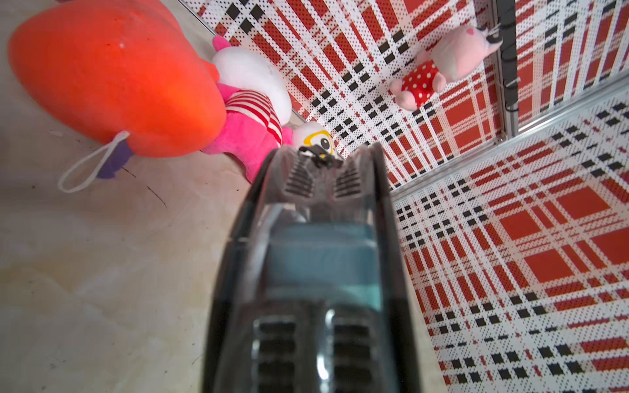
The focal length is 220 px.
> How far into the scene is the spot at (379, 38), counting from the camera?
0.493 m
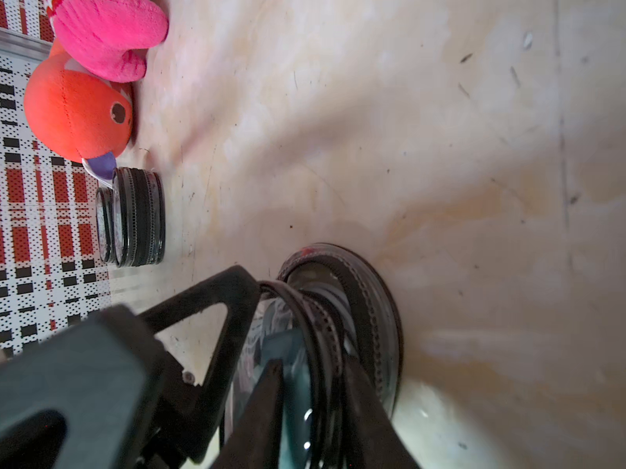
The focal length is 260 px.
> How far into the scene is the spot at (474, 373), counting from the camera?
0.089 m
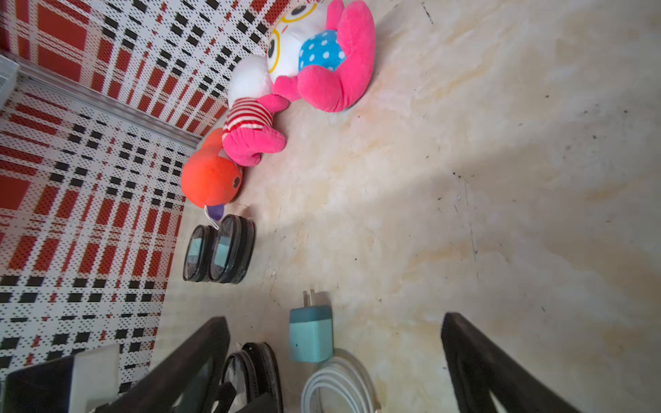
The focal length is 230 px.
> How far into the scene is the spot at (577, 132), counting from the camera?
0.152 m
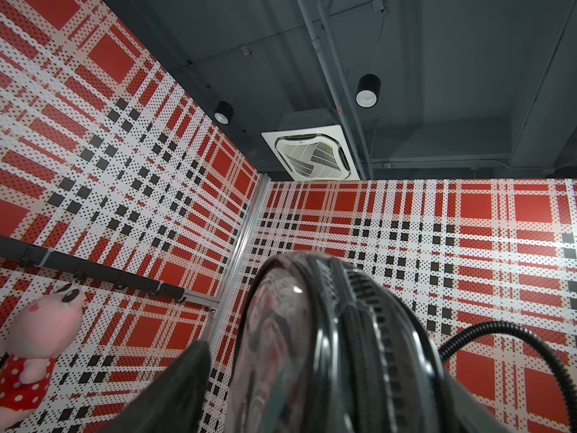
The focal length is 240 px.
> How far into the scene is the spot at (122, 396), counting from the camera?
0.645 m
